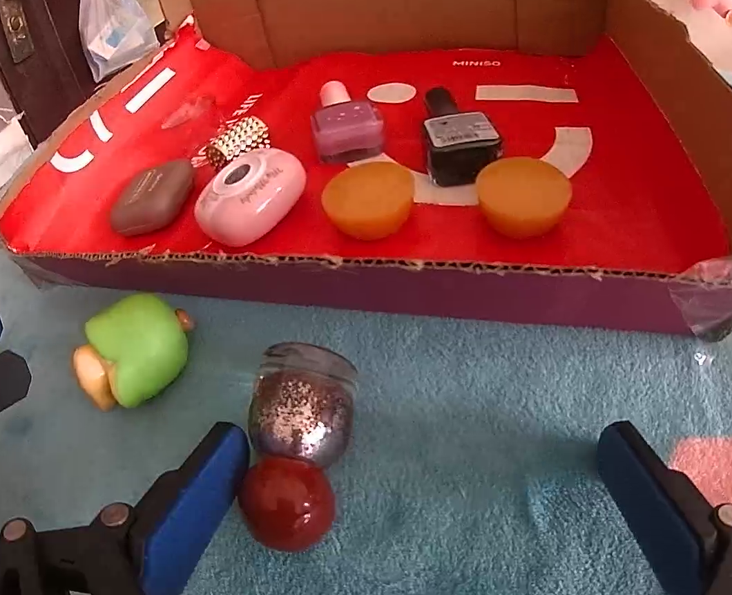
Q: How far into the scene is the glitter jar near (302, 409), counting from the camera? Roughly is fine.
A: 4 in
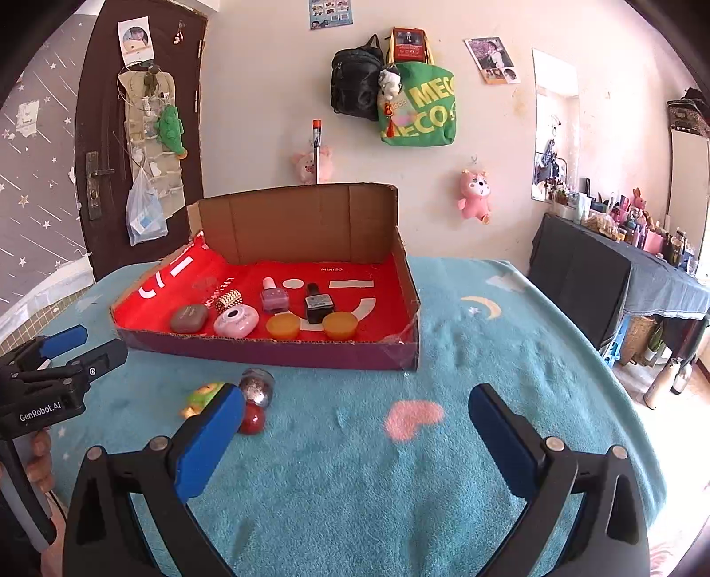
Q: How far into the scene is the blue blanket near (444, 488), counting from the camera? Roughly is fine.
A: 6 in
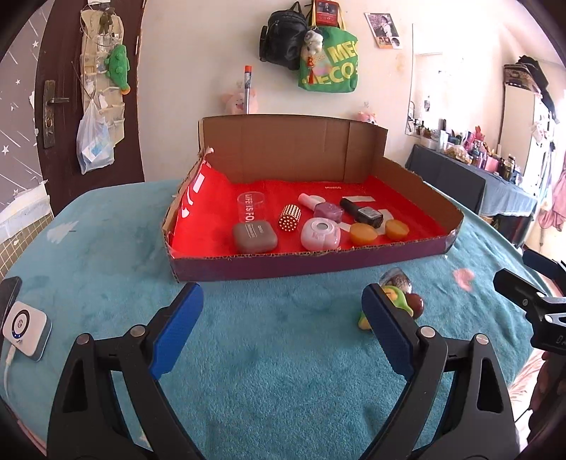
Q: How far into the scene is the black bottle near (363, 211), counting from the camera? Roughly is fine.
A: 12 in
